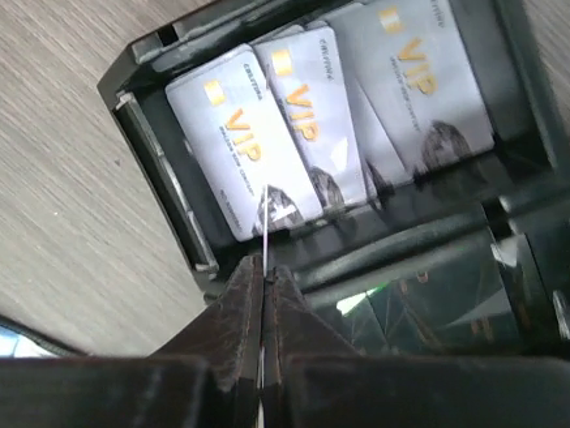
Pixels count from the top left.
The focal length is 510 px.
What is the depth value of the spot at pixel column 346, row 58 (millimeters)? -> 239
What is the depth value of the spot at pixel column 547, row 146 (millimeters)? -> 193
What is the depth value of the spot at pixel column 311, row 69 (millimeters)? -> 239
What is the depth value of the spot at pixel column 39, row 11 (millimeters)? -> 268
